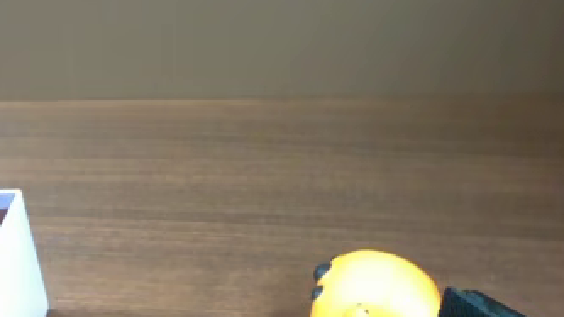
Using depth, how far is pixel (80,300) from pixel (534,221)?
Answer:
333 mm
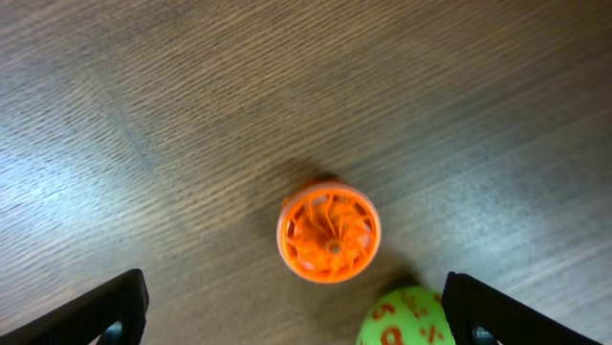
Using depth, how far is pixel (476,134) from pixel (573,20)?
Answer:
75 mm
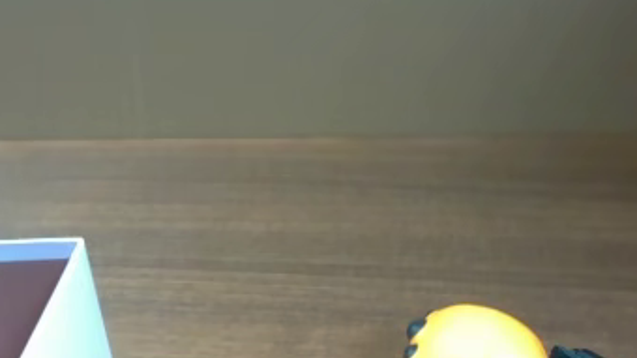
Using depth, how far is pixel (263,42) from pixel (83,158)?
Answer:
220 mm
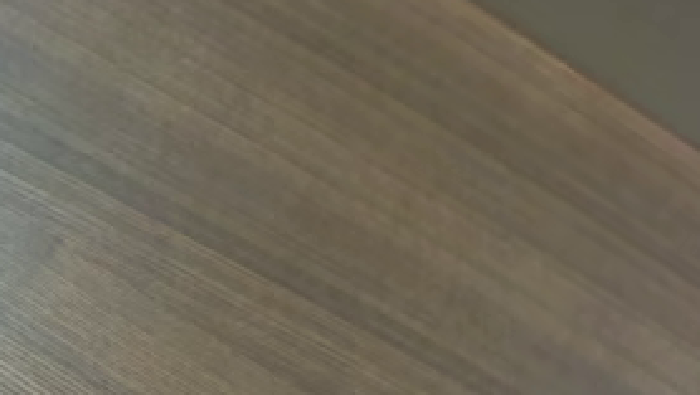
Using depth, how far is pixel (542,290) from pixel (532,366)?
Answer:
46 mm
